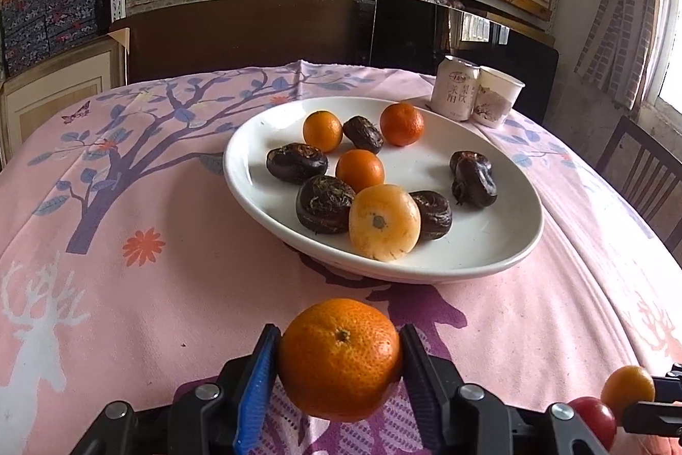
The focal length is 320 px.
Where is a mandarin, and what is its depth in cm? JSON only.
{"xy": [339, 358], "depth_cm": 9.5}
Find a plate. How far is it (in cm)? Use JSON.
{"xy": [491, 246], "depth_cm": 20.9}
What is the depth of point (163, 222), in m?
0.20
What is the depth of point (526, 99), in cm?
115.3
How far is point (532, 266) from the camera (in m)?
0.21
